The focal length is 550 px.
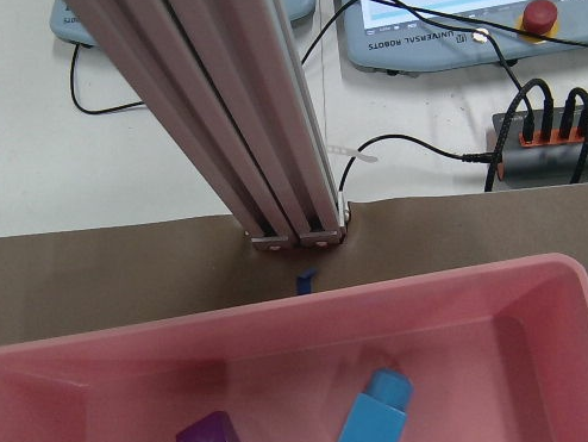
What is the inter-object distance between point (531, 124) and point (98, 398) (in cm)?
40.2

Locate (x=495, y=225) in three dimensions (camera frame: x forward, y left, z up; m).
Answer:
(0.374, -0.139, -0.003)

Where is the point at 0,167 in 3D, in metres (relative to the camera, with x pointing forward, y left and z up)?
(0.610, 0.319, 0.058)

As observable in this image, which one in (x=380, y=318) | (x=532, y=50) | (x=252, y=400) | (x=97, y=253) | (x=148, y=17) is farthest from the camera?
(x=532, y=50)

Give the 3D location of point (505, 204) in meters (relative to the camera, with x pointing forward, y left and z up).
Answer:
(0.378, -0.147, 0.012)

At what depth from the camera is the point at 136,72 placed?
0.20 metres

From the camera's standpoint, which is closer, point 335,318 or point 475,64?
point 335,318

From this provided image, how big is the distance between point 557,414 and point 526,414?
21 mm

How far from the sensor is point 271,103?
22.7cm

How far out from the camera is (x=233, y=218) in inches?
16.15

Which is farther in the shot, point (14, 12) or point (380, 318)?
point (14, 12)

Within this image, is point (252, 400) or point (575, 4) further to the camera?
point (575, 4)

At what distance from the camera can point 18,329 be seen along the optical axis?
417 mm

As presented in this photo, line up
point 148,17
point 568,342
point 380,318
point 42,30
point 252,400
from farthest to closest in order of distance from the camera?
point 42,30
point 252,400
point 380,318
point 568,342
point 148,17

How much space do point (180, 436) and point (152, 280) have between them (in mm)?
118

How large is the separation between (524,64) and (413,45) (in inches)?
4.32

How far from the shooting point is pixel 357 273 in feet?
1.25

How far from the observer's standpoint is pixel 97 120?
0.61m

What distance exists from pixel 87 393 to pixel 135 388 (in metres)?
0.03

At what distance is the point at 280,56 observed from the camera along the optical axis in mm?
199

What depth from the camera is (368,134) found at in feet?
1.76

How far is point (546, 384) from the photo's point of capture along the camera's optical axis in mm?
323

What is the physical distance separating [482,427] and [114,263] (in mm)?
283
